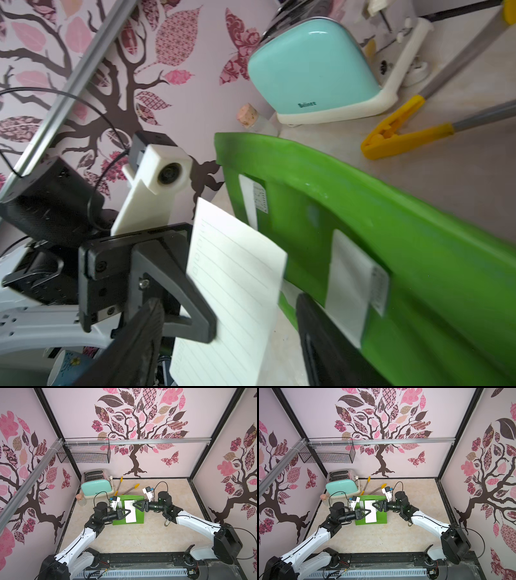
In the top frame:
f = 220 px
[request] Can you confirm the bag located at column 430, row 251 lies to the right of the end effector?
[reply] Yes.
